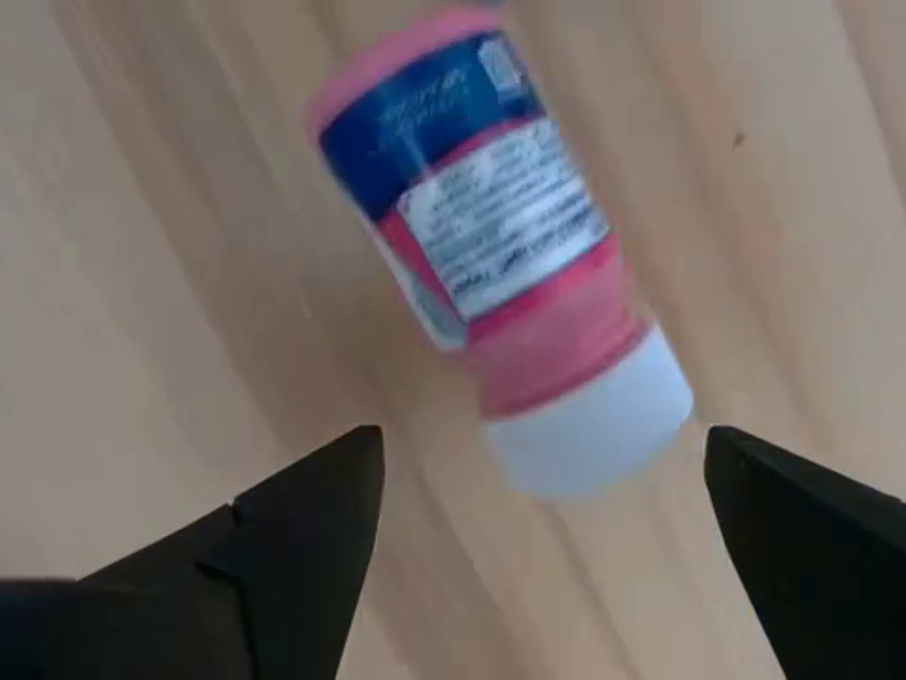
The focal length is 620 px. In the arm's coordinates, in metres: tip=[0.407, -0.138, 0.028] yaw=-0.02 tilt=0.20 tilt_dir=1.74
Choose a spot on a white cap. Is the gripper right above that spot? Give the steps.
White cap: pixel (570, 444)
Spot straight below the gripper: (554, 448)
Error right in the picture ≈ 0.003 m
Error up in the picture ≈ 0.002 m
Picture right, in the arm's axes = (cos(yaw), sin(yaw)) = (cos(-0.02), sin(-0.02)) = (1.000, -0.020)
Picture up, in the arm's axes = (-sin(yaw), cos(yaw)) = (0.020, 1.000)
Move = error right × picture right + error up × picture up = 0.003 × (1.000, -0.020) + 0.002 × (0.020, 1.000) = (0.003, 0.002) m
New position = tip + move = (0.407, -0.138) + (0.003, 0.002) = (0.410, -0.136) m
Distance to move = √(0.003² + 0.002²) = 0.004 m
Lined up (within 0.02 m)? 0.004 < 0.02, so yes
